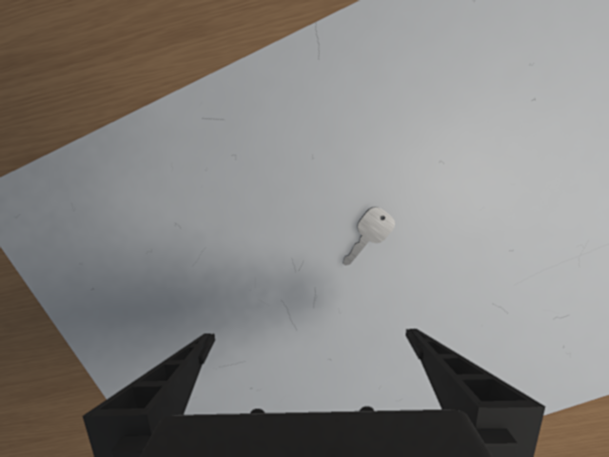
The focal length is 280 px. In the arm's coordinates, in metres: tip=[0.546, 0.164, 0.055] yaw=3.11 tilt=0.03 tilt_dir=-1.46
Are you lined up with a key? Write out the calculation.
Key: at (370, 230)
Going straight down, the gripper lands at: (309, 280)
Gap right in the picture ≈ 0.048 m
Gap up in the picture ≈ 0.042 m
Picture right, in the arm's axes = (cos(yaw), sin(yaw)) = (cos(3.11), sin(3.11)) = (-1.000, 0.032)
Picture up, in the arm's axes = (-sin(yaw), cos(yaw)) = (-0.032, -1.000)
Move = gap right × picture right + gap up × picture up = 0.048 × (-1.000, 0.032) + 0.042 × (-0.032, -1.000) = (-0.049, -0.040) m
New position = tip + move = (0.546, 0.164) + (-0.049, -0.040) = (0.497, 0.124) m
Length of the move = √((-0.049)² + (-0.040)²) = 0.063 m
Lined up (within 0.02 m)? 0.063 ≥ 0.02, so no
